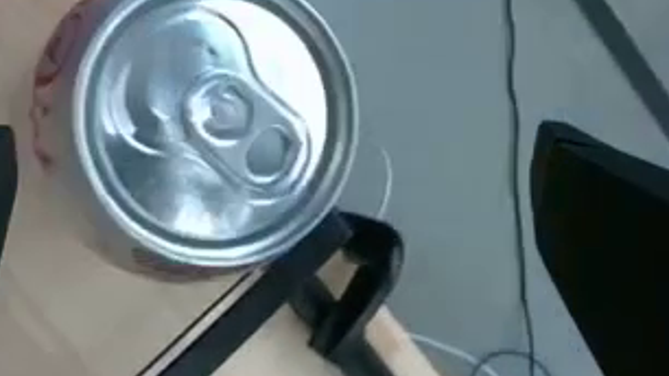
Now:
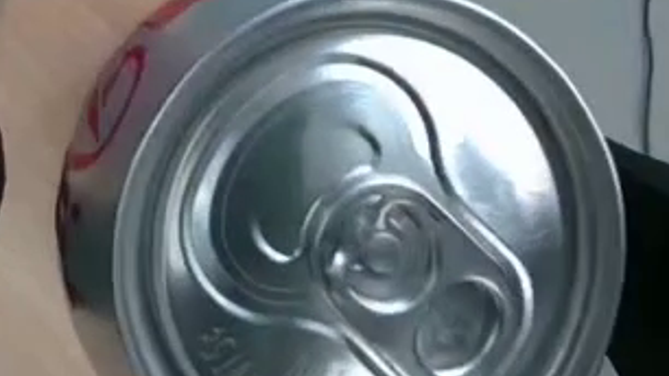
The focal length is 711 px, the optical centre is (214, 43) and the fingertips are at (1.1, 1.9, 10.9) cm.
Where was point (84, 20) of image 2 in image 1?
[34, 22]
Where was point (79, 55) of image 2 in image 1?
[29, 47]
